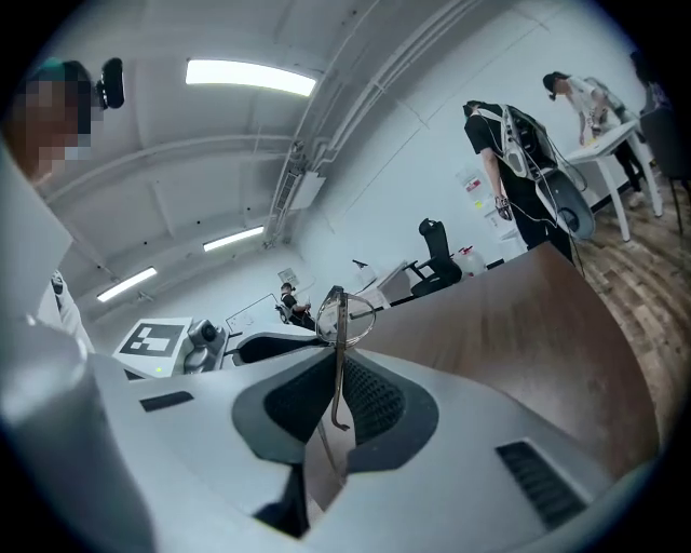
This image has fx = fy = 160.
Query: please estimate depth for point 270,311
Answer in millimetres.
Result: I'd estimate 3715 millimetres.
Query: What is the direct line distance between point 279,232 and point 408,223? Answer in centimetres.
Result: Best guess: 321.7 centimetres.
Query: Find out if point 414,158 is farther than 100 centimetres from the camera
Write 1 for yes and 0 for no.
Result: 1
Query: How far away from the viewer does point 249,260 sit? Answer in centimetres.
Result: The depth is 408.8 centimetres.
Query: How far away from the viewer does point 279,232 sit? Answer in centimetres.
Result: 410.2 centimetres, roughly.
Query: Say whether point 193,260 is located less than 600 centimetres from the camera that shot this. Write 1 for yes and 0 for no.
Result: 1
